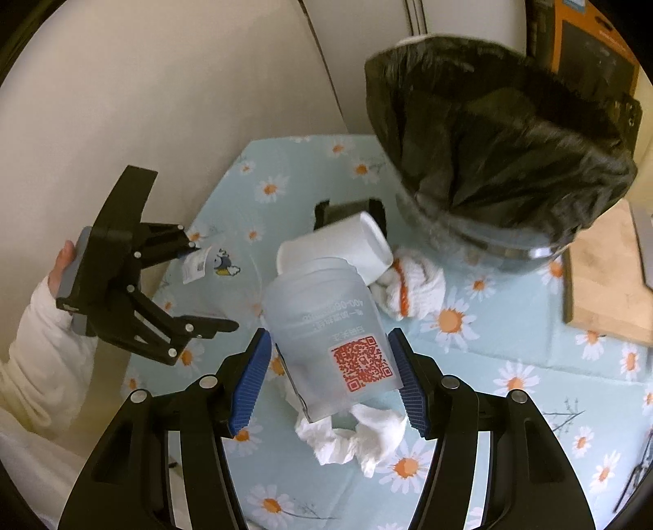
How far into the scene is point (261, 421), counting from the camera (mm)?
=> 236 millimetres
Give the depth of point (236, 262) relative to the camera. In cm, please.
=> 34.2 centimetres
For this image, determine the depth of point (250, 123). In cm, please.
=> 51.5 centimetres
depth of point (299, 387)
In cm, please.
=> 11.4 centimetres
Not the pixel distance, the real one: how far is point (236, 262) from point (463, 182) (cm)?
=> 30.3 centimetres
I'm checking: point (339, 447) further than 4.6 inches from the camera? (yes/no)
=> yes
